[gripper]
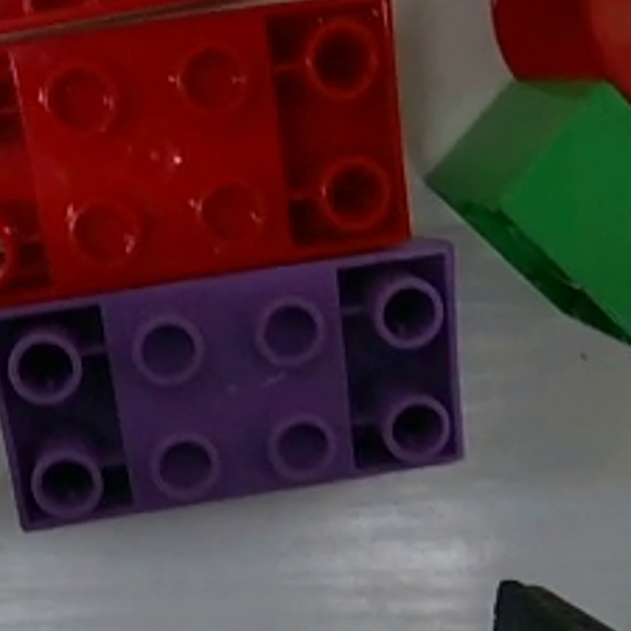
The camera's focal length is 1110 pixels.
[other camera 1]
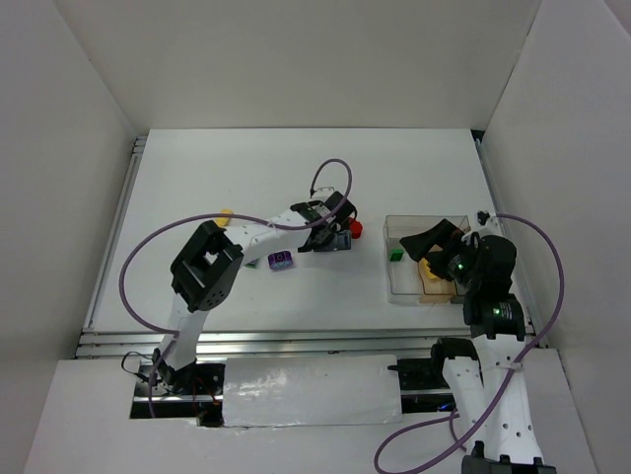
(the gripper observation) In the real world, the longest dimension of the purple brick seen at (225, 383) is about 62 millimeters.
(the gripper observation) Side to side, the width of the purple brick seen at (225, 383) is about 30 millimeters.
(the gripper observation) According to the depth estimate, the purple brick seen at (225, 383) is 148 millimeters from the camera.
